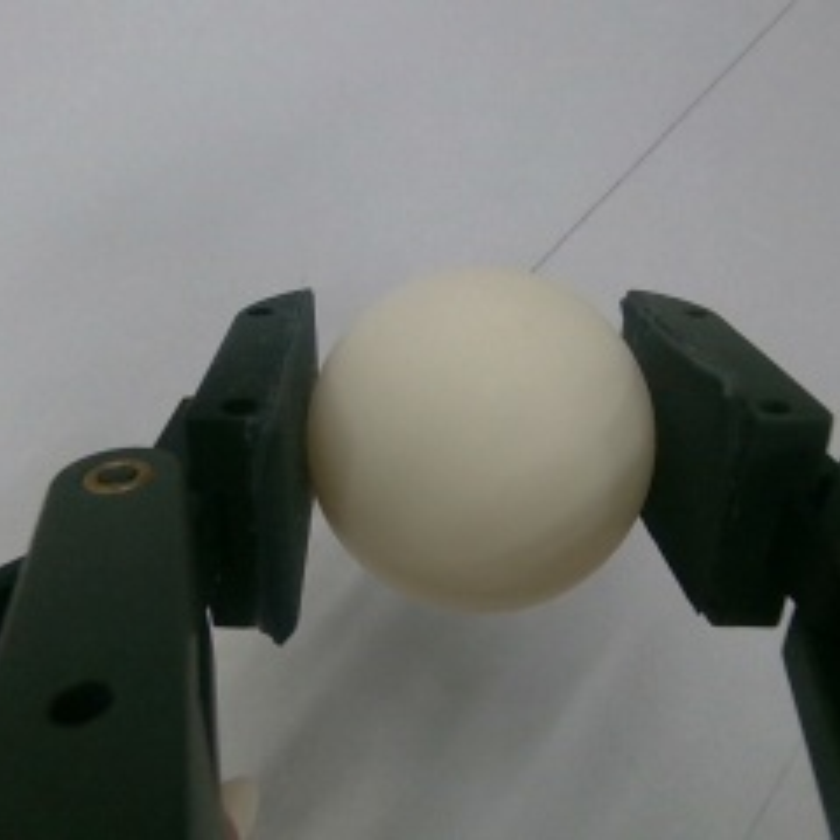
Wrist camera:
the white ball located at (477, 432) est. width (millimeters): 44
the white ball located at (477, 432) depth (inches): 3.4
